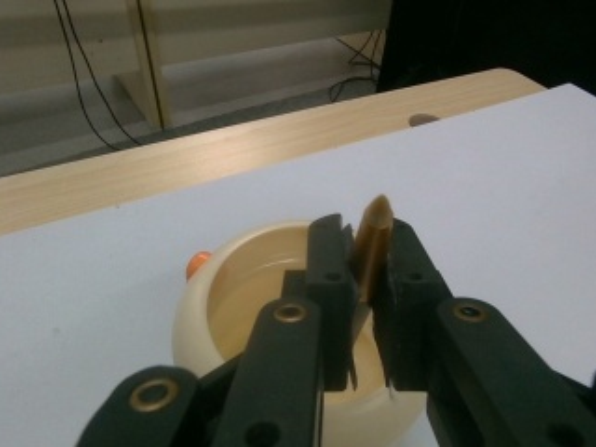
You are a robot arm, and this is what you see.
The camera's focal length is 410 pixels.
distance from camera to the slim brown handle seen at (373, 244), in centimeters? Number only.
8.6

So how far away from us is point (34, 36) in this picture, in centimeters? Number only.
111.2

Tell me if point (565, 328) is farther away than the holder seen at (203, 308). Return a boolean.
True

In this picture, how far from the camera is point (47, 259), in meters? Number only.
0.273

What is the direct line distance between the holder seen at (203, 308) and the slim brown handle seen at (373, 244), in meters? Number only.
0.081

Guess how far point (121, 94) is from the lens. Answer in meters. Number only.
1.528

